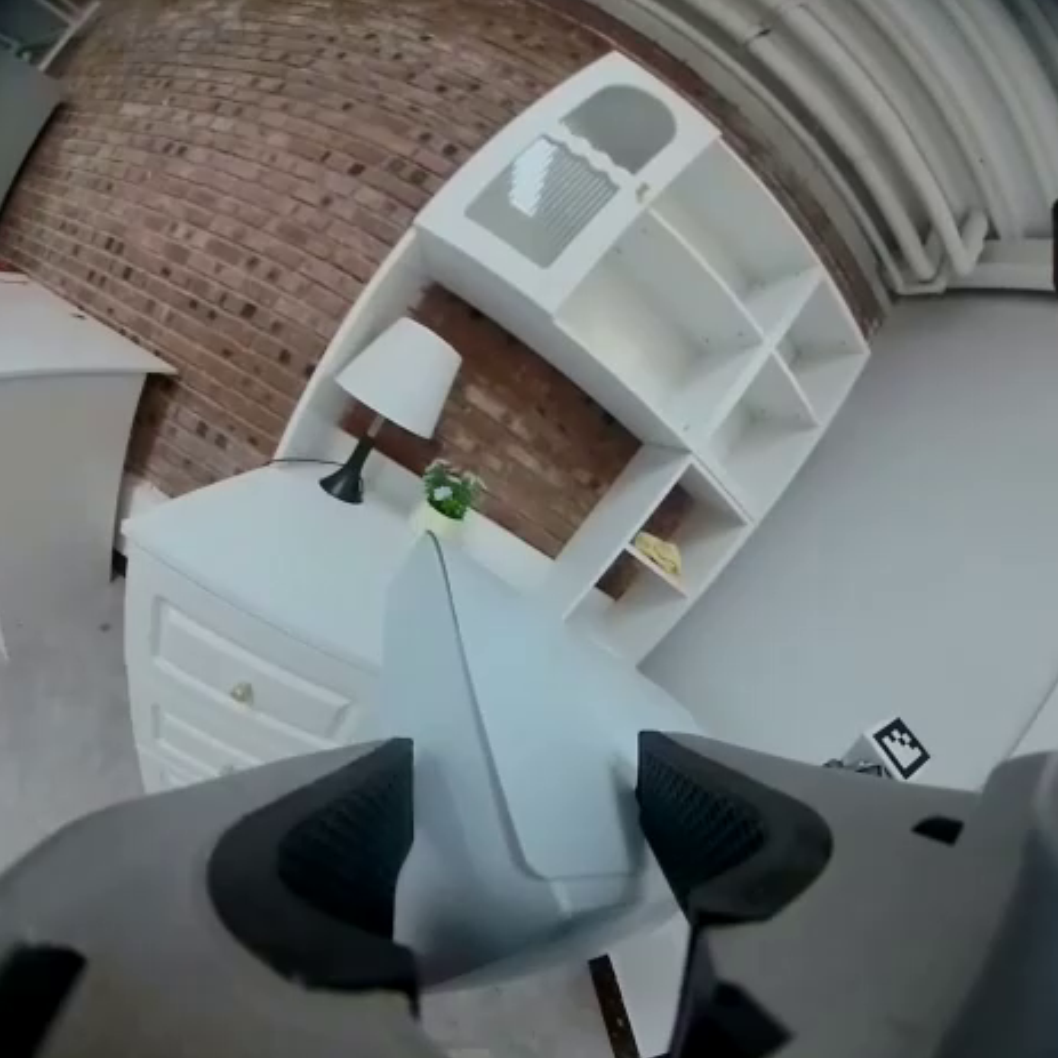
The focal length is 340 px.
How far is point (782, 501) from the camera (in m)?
1.075
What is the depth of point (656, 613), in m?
0.920
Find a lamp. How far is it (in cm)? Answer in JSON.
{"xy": [401, 375], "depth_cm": 52.5}
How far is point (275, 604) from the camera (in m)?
0.335
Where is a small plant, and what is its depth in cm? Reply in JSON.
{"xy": [451, 490], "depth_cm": 67.5}
